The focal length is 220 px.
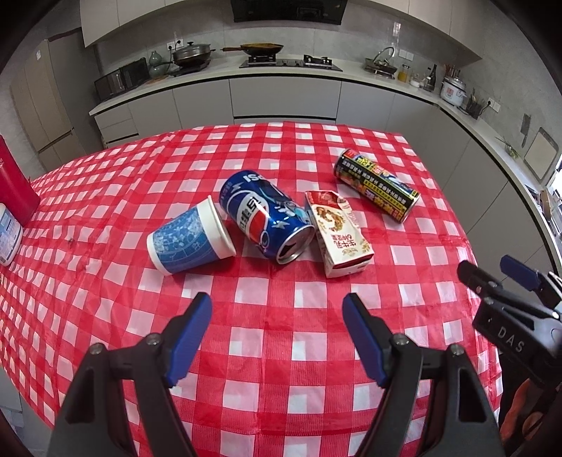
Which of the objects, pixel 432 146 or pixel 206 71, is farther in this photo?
pixel 432 146

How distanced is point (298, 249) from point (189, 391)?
18.9cm

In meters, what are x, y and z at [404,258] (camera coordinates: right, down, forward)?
(0.166, 0.024, 0.238)

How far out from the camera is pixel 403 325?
19.1 cm

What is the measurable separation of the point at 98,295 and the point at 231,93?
1474 mm

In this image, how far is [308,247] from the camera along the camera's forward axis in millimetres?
247

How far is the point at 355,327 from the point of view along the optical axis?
3.65 inches

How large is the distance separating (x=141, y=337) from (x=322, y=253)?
8.72 inches

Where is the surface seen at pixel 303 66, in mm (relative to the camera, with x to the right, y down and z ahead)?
(202, -1183, 1111)

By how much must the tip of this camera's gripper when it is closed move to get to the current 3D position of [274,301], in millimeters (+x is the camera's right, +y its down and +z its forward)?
(1, 28, 82)

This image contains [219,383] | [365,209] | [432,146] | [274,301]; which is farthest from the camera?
[432,146]

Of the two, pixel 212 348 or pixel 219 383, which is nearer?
pixel 219 383

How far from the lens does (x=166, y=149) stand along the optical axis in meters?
0.382

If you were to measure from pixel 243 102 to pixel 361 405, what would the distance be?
160.8 cm

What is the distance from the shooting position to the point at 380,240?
25.4cm

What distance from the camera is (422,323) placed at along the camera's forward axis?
18.9 centimetres

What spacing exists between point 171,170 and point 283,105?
4.181 ft

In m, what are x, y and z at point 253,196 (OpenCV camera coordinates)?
(-0.021, -0.043, 0.211)

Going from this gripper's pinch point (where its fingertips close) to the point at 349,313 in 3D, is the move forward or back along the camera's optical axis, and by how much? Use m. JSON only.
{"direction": "back", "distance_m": 0.027}

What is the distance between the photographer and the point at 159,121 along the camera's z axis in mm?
1333

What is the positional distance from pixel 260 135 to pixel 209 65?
1590mm

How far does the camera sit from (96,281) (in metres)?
0.214

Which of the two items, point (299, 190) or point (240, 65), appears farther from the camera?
point (240, 65)

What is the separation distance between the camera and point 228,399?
15.5 centimetres

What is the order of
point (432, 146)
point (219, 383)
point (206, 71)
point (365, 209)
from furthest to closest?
point (432, 146)
point (206, 71)
point (365, 209)
point (219, 383)

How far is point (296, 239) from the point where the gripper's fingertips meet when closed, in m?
0.089

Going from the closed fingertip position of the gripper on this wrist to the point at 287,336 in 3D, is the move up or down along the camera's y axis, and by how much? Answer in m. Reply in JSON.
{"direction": "down", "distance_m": 0.059}
